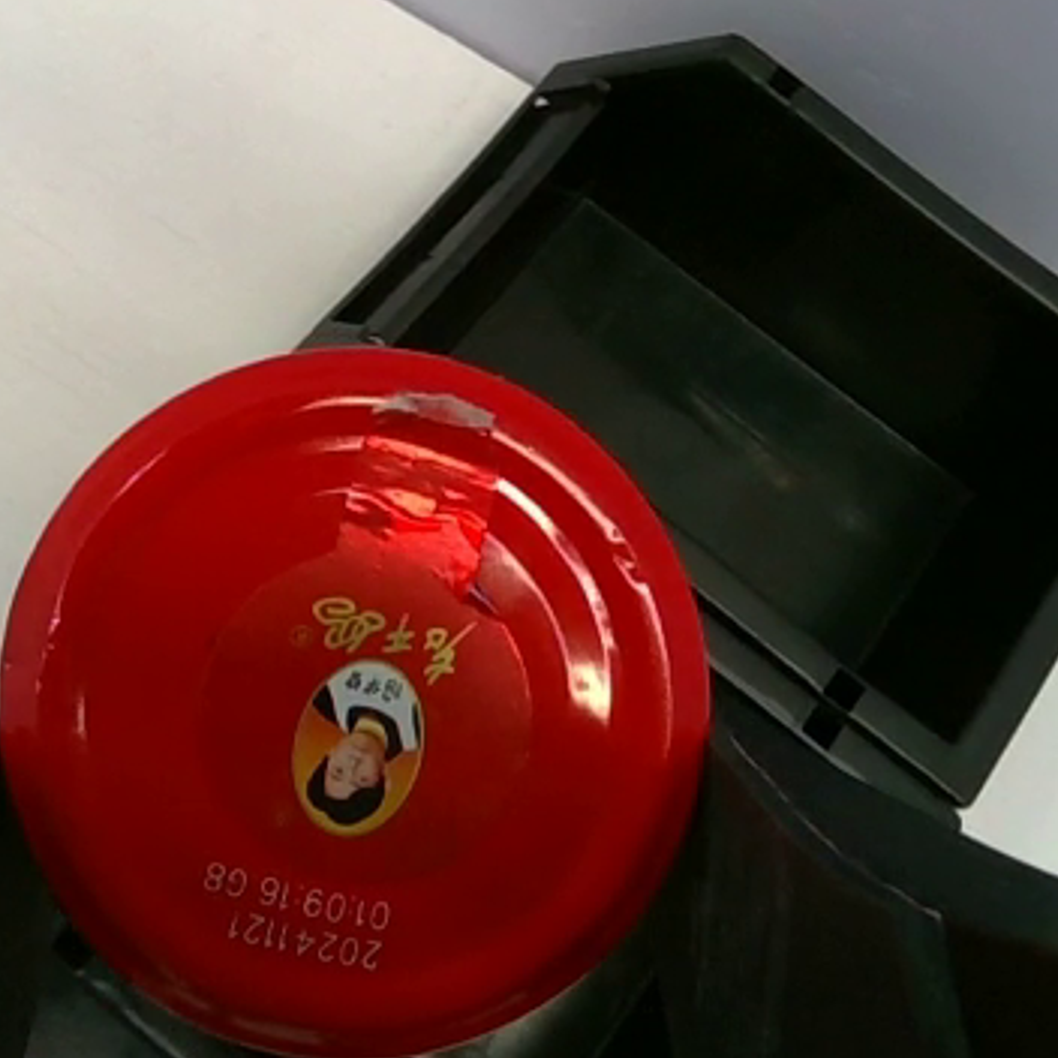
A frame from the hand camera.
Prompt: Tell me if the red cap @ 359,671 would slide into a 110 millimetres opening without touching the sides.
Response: yes

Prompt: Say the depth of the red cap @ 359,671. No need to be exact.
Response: 4 inches

